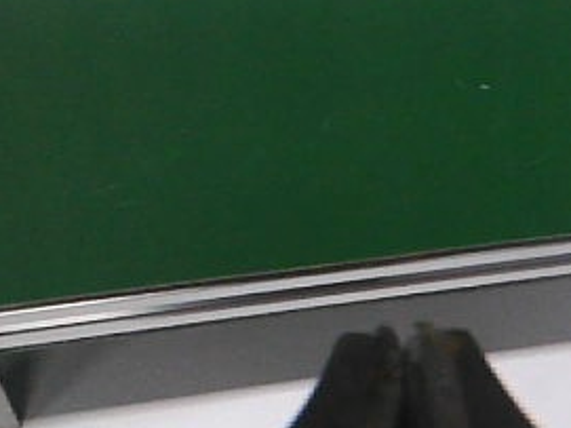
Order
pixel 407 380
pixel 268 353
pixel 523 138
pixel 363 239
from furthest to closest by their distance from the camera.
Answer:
pixel 268 353, pixel 523 138, pixel 363 239, pixel 407 380

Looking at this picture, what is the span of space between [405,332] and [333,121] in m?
0.086

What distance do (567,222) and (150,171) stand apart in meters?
0.142

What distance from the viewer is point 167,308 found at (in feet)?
1.100

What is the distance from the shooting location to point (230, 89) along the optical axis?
0.382m

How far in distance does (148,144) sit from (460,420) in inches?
11.12

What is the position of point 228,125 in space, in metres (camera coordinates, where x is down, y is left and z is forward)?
(-0.032, 0.020, 0.371)

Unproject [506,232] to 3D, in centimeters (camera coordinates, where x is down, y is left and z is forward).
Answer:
(0.6, -7.3, 33.9)

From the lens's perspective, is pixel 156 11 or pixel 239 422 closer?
pixel 239 422

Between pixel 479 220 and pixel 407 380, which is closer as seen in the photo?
pixel 407 380

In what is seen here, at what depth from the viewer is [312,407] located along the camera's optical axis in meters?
0.101

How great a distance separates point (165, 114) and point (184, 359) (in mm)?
91

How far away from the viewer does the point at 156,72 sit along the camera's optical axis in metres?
0.388

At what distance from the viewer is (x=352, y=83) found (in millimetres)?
382

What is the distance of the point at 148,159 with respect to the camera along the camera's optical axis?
1.190ft

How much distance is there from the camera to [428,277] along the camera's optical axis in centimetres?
34.1

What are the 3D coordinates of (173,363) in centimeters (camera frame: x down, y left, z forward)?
(5.5, 4.1, 39.3)

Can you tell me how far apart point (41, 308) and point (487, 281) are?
0.471 feet

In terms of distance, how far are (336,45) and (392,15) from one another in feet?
0.094

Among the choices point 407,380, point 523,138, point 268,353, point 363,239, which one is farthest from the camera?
point 268,353

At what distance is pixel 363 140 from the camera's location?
365 mm

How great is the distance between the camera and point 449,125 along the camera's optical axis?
368 mm

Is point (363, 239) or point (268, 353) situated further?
point (268, 353)
